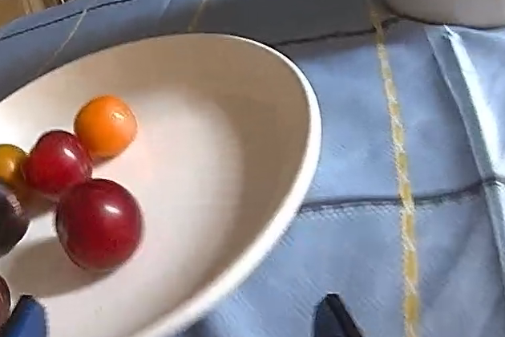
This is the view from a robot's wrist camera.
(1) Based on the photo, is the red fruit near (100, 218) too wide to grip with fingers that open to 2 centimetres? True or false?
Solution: true
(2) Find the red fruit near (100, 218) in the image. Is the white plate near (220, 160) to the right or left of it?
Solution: right
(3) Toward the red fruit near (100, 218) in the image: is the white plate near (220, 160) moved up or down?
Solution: down
